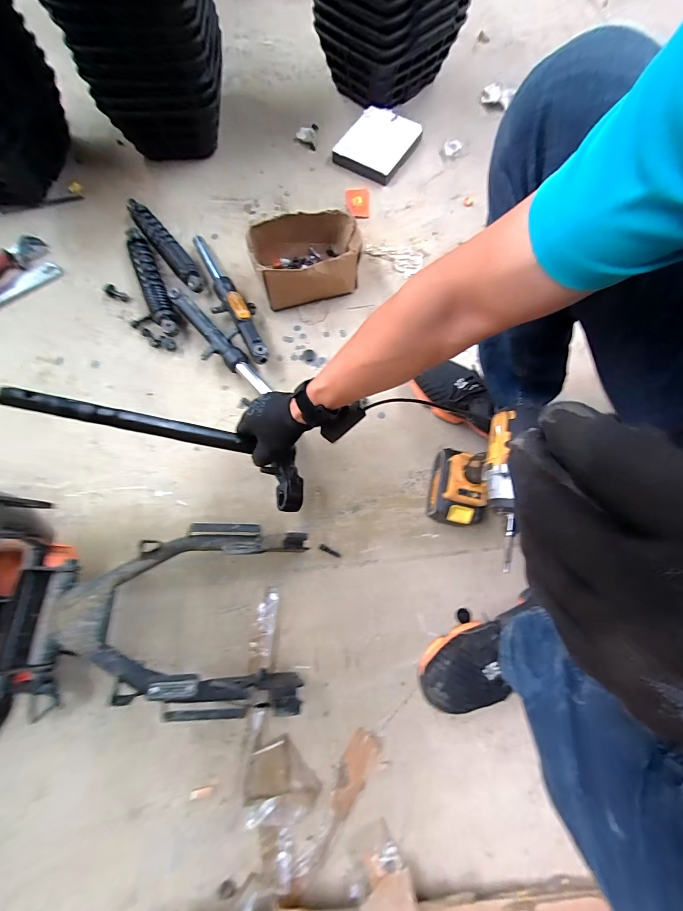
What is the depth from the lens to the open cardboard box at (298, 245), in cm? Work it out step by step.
Edge pixels: (254, 268), (363, 243)
Actual span across the line of sight ≈ 22.8 cm
Span in pixels = √((363 - 254)² + (268 - 243)²) = 112 px
Focal length ≈ 340 px
Distance from the camera = focal length × actual span / span in pixels = 340 × 22.8 / 112 = 69.2 cm
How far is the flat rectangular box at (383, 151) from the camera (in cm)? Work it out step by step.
Edge pixels: (348, 130), (408, 158)
Actual span across the line of sight ≈ 16.5 cm
Span in pixels = √((408 - 348)² + (158 - 130)²) = 66 px
Distance from the camera = focal length × actual span / span in pixels = 340 × 16.5 / 66 = 85.0 cm
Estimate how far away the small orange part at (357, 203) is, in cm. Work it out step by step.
Edge pixels: (357, 188), (357, 219)
Actual span across the line of sight ≈ 7.3 cm
Span in pixels = 219 - 188 = 31 px
Distance from the camera = focal length × actual span / span in pixels = 340 × 7.3 / 31 = 80.1 cm
